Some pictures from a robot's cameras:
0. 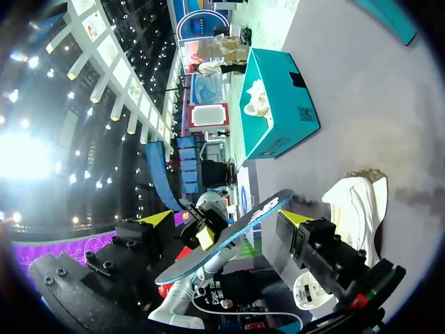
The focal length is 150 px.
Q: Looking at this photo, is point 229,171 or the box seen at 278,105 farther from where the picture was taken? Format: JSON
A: {"estimate": "point 229,171"}
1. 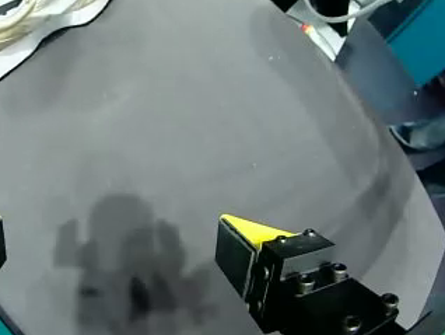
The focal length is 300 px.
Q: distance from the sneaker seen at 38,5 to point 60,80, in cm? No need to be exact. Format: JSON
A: {"estimate_cm": 10}
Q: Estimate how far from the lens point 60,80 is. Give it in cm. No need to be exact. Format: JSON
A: {"estimate_cm": 31}
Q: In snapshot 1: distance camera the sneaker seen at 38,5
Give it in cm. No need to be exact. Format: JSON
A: {"estimate_cm": 25}
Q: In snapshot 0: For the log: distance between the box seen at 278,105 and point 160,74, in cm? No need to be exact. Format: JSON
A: {"estimate_cm": 986}
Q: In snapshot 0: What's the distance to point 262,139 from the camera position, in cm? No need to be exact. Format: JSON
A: {"estimate_cm": 40}
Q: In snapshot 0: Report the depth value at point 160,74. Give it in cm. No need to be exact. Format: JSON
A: {"estimate_cm": 748}
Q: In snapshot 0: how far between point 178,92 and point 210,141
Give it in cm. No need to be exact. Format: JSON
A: {"estimate_cm": 394}
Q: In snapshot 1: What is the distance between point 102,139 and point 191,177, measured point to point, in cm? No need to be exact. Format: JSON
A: {"estimate_cm": 11}
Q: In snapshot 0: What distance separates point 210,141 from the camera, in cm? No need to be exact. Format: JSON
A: {"estimate_cm": 809}
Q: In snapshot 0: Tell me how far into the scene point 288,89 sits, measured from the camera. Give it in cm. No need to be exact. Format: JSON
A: {"estimate_cm": 33}
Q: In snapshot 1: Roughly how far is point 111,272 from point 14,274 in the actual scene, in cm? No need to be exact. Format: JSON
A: {"estimate_cm": 11}
